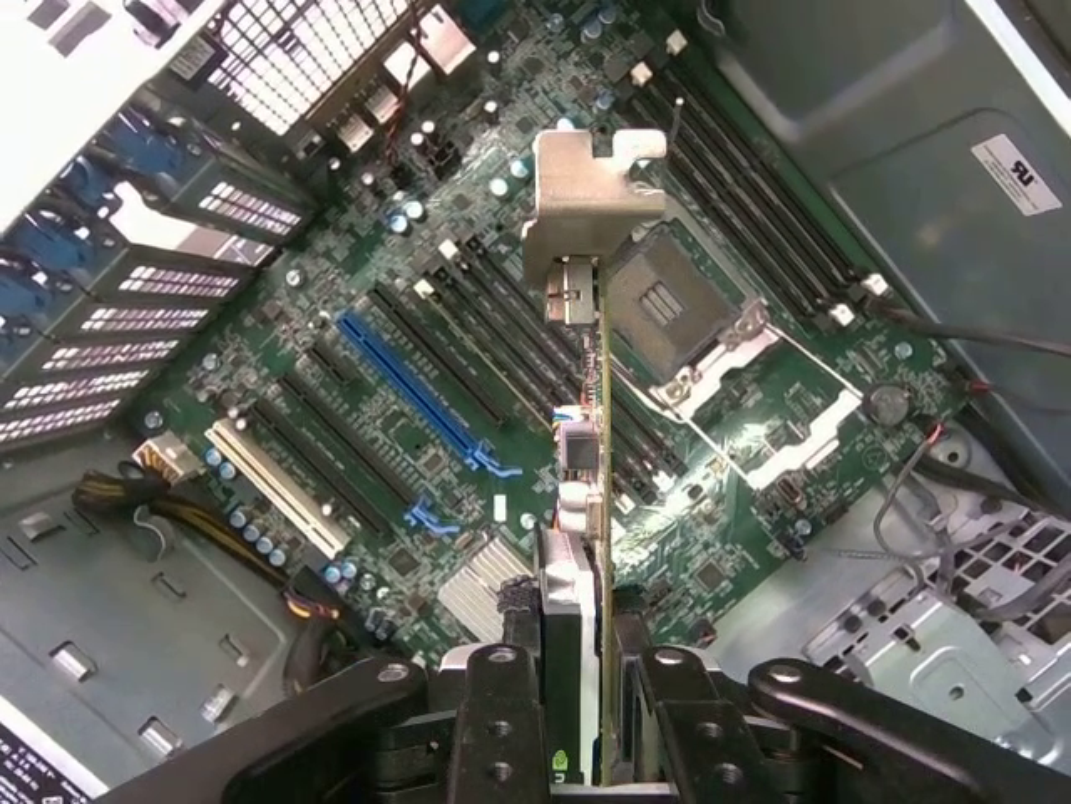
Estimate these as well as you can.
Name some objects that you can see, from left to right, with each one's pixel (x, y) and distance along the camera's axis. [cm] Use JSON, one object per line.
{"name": "black cable bundle", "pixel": [136, 486], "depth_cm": 26.9}
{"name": "black cable bundle", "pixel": [318, 652], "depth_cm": 28.1}
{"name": "green motherboard", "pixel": [422, 242], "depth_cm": 31.4}
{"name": "black cable bundle", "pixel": [931, 468], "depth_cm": 34.6}
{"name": "black cable bundle", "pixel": [937, 330], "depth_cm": 28.6}

